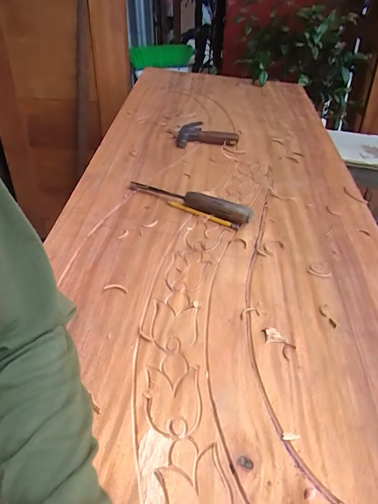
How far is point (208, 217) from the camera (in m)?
0.610
